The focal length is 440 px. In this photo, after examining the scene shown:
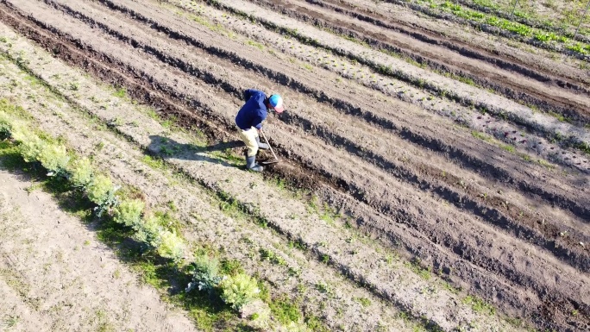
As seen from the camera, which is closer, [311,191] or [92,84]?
[311,191]

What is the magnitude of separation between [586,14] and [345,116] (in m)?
14.4

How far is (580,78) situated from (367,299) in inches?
508

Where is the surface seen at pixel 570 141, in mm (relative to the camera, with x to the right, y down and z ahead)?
(8627, -756, 13844)

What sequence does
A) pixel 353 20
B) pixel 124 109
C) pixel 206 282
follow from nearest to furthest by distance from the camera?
pixel 206 282
pixel 124 109
pixel 353 20

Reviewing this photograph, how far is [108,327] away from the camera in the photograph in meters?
8.81

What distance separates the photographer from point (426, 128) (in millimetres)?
14008

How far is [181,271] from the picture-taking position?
9.78 meters

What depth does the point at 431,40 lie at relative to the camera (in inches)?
719

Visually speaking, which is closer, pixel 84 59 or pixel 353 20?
pixel 84 59

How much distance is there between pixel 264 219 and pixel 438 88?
8.40 m

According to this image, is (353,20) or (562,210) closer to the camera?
(562,210)

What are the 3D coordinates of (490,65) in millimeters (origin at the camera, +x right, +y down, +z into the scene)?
(7572, -3912, 17141)

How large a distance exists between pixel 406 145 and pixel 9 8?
17.3 metres

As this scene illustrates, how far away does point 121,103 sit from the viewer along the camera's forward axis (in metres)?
14.2

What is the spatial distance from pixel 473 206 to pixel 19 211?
11.5 metres

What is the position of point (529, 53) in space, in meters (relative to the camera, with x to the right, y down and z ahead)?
(9.41, -4.50, 17.77)

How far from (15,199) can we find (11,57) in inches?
294

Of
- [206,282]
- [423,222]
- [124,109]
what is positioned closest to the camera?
[206,282]

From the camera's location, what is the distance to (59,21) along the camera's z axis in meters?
17.8

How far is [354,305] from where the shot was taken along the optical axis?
9.60 m

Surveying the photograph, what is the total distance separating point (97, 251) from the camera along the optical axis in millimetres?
9992

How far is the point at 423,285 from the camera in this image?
10164 millimetres
